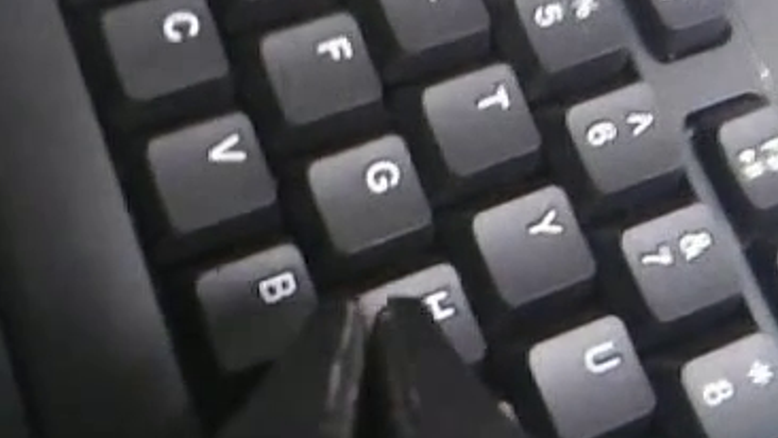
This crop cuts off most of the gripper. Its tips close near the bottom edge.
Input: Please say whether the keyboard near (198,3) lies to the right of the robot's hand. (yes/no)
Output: no
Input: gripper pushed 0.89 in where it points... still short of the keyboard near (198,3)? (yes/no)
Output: yes
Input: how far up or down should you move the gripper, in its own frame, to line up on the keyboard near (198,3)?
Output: up: 1.6 in
